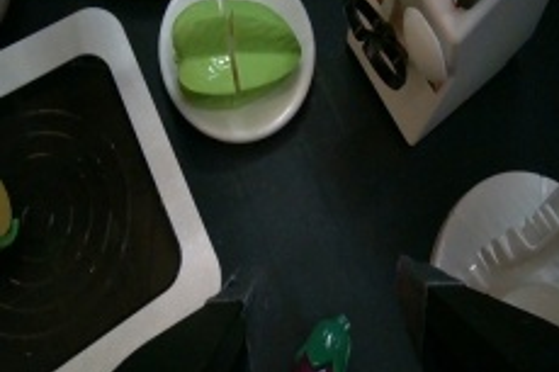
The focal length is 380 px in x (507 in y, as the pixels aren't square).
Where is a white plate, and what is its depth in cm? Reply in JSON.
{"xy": [268, 113], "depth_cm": 22.3}
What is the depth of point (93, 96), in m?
0.210
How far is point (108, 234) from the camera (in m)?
0.194
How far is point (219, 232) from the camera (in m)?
0.213
